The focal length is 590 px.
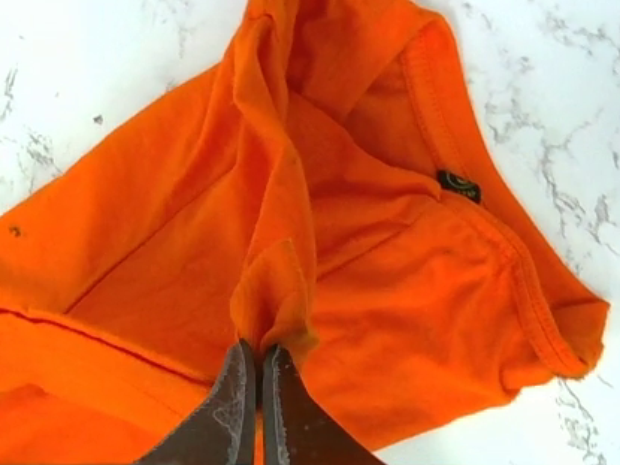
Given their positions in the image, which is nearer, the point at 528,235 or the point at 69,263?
the point at 528,235

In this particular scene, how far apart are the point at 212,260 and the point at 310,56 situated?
102 millimetres

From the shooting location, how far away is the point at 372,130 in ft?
0.871

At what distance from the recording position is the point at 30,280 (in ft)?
0.935

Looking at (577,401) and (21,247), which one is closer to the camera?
(577,401)

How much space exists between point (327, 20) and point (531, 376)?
0.173m

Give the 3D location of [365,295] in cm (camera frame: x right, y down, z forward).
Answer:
(2.4, 2.8, 26.0)

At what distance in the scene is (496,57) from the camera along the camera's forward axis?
10.28 inches

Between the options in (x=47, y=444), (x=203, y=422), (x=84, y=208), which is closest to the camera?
(x=203, y=422)

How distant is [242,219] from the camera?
0.264 m

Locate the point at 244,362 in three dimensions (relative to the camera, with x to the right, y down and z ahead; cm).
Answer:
(-1.5, 2.9, 12.7)

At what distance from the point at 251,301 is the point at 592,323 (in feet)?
0.537

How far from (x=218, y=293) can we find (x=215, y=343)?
0.024 m

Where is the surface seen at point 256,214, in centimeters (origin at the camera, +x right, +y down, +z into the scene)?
(-2.4, -0.8, 26.1)

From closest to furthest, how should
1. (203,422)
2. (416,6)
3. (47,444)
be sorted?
(203,422) → (416,6) → (47,444)

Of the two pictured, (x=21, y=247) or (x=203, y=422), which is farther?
(x=21, y=247)

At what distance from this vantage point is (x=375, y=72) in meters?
0.259

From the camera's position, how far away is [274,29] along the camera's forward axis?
245mm

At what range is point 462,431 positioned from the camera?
26.6 cm

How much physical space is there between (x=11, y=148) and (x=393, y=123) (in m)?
0.201

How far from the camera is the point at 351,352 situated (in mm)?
264

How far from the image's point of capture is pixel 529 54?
0.848 feet

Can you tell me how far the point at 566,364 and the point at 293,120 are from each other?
0.492 feet
